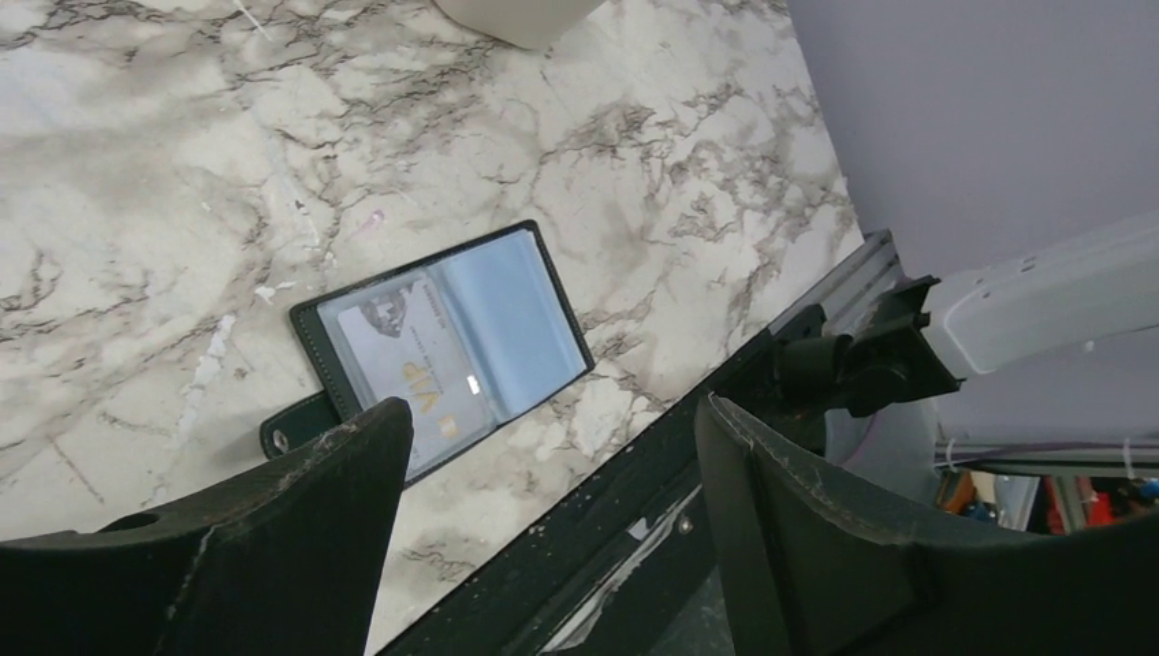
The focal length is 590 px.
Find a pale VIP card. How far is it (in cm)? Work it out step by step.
Location: (397, 327)
Endpoints: (381, 293), (453, 447)
Apparent size = √((453 - 381)² + (447 - 293)²) = 170 px
True size ≈ 8.7 cm
Distance from the camera = focal length × true size / apparent size = 590 × 8.7 / 170 = 30.2 cm
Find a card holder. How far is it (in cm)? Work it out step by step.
Location: (453, 335)
Endpoints: (379, 274), (448, 458)
Apparent size = √((448 - 379)² + (458 - 274)²) = 197 px
True size ≈ 10.1 cm
Distance from the camera = focal length × true size / apparent size = 590 × 10.1 / 197 = 30.2 cm
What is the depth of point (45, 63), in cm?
22.9
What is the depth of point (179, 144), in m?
0.254
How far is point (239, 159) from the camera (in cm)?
26.9
